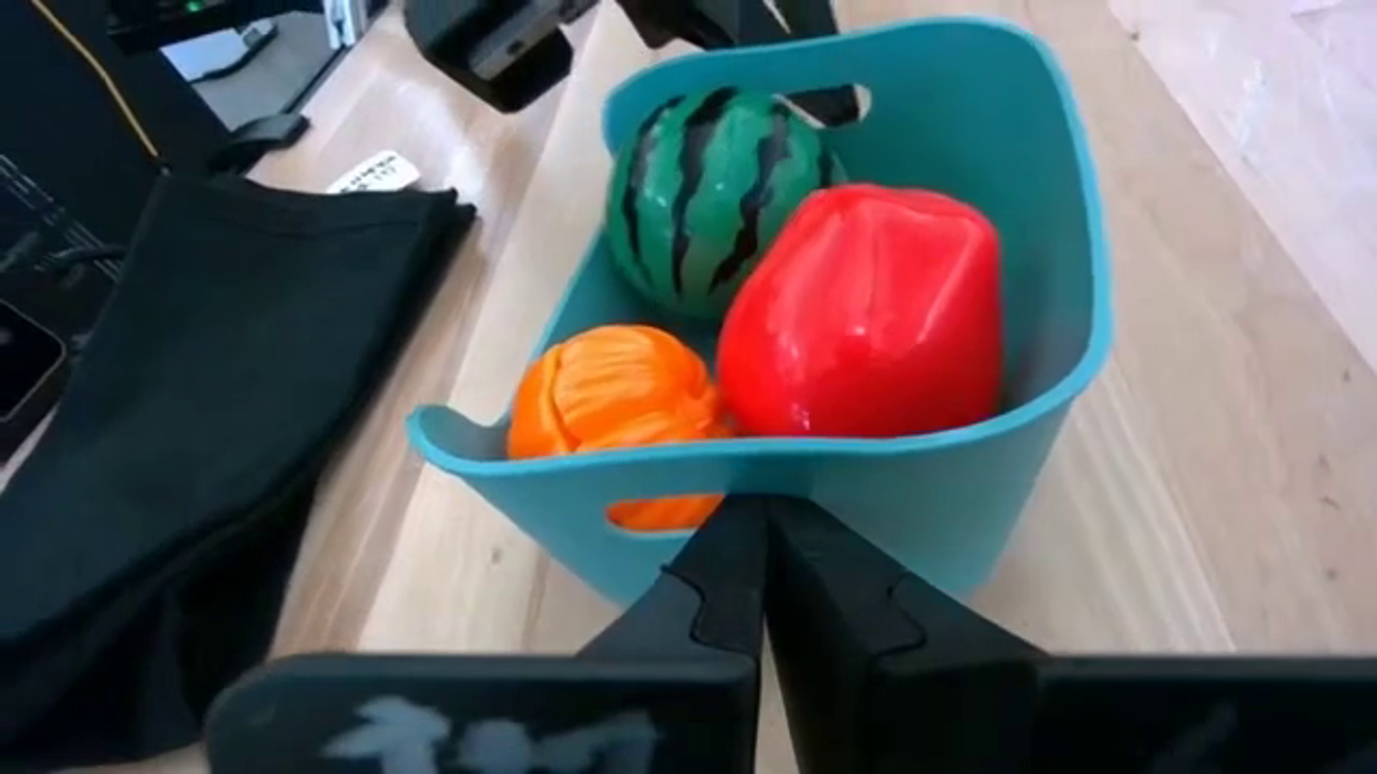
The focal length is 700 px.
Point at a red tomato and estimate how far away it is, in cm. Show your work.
Position in the image: (857, 347)
Edge pixels: (730, 310), (999, 310)
Size in pixels = 999 − 730 = 269 px
Physical size ≈ 4.6 cm
Depth = focal length × physical size ÷ size in pixels = 700 × 4.6 ÷ 269 = 12.0 cm
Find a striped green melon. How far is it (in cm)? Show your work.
Position in the image: (724, 160)
Edge pixels: (630, 280), (781, 101)
Size in pixels = √((781 − 630)² + (280 − 101)²) = 234 px
Physical size ≈ 5.7 cm
Depth = focal length × physical size ÷ size in pixels = 700 × 5.7 ÷ 234 = 17.1 cm
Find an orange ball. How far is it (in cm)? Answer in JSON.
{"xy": [614, 394], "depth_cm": 12.6}
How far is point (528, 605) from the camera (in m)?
0.16
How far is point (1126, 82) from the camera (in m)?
0.23
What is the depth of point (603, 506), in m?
0.11
